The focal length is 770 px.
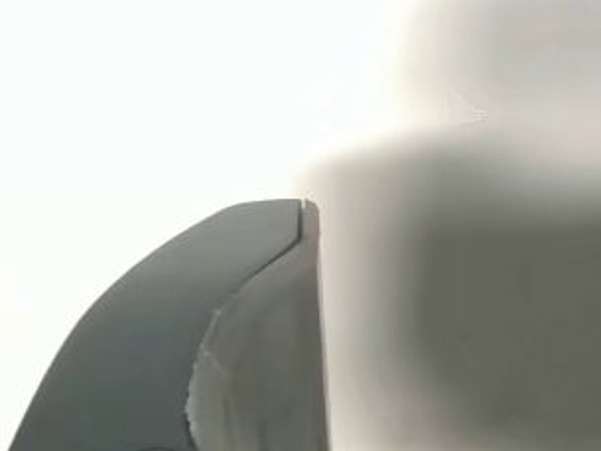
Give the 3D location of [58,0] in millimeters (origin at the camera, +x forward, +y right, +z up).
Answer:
(205, -63, 58)

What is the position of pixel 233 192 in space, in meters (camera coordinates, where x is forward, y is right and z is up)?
(0.218, -0.019, 0.009)

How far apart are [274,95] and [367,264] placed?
5.4cm

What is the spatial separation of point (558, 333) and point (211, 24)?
0.130m

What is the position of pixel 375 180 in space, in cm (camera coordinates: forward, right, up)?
(21.2, 2.0, 1.2)

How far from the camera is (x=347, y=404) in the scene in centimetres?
23.9

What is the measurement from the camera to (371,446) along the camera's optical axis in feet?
0.800

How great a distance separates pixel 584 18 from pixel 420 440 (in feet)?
0.436

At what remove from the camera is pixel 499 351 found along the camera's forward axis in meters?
0.226

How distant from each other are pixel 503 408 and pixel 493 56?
0.106 meters

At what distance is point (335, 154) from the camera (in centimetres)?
21.1

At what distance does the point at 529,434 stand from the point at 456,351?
0.124 ft

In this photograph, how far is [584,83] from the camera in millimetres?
195

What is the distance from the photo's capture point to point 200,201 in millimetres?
220

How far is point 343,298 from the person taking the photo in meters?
0.226

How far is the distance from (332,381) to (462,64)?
0.102 meters

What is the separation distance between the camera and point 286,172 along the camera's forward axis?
0.214 metres

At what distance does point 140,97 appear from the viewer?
212 mm
